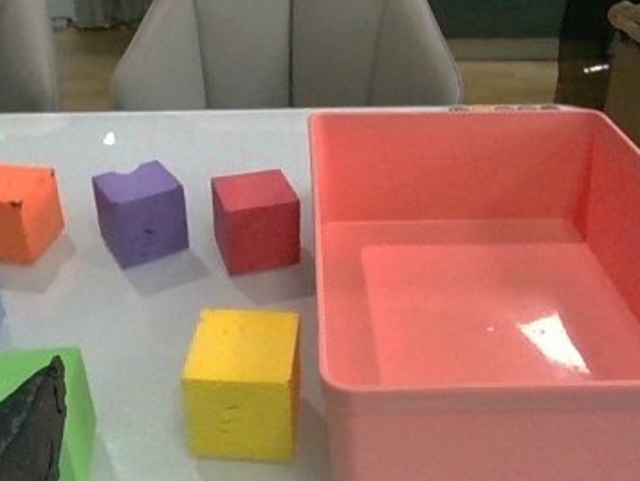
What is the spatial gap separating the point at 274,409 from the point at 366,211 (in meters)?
0.284

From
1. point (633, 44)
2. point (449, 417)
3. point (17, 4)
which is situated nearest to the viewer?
point (449, 417)

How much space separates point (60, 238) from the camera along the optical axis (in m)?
0.625

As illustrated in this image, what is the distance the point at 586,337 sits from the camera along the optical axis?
0.522 m

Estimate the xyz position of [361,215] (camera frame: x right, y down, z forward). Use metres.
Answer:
(0.036, -0.023, 0.649)

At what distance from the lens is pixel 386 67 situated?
104.3 centimetres

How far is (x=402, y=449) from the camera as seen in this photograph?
348mm

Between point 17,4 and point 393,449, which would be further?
point 17,4

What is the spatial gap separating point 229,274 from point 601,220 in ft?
1.002

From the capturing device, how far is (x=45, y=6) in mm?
998

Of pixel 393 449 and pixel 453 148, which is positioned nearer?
pixel 393 449

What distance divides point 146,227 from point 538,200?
340mm

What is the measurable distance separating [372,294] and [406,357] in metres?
0.075

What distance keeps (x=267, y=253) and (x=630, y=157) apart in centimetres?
28.6

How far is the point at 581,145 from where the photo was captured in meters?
0.618

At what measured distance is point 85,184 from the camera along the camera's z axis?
0.712m

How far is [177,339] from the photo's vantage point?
0.515 meters

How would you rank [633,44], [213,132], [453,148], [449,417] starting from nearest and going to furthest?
[449,417], [453,148], [213,132], [633,44]

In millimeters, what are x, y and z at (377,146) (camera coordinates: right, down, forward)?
(49, -80, 616)

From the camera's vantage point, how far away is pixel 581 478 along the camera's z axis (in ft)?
1.205

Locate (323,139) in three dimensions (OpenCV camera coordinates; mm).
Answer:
(2, -86, 611)

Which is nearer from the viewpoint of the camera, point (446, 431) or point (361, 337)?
point (446, 431)

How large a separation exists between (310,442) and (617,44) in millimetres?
1687
